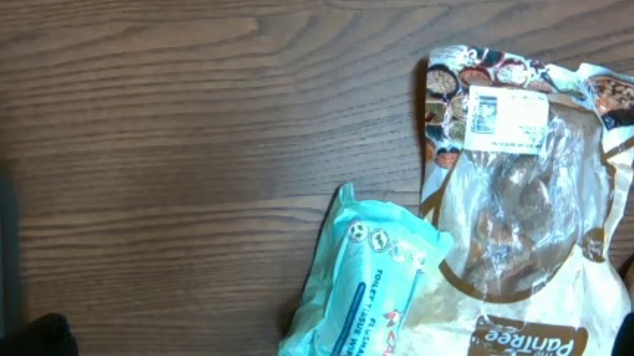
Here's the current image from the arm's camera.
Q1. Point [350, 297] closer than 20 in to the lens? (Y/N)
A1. Y.

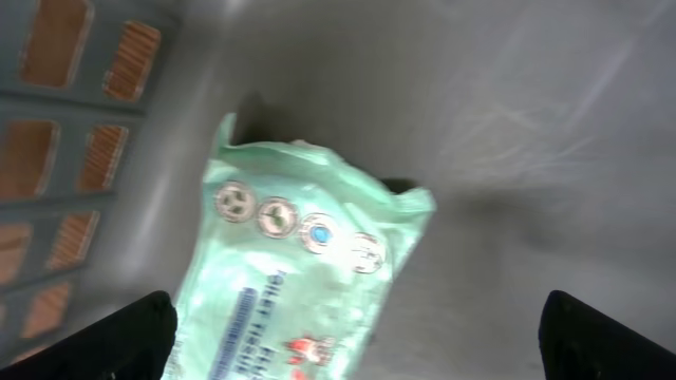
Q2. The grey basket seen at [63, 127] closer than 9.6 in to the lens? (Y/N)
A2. Y.

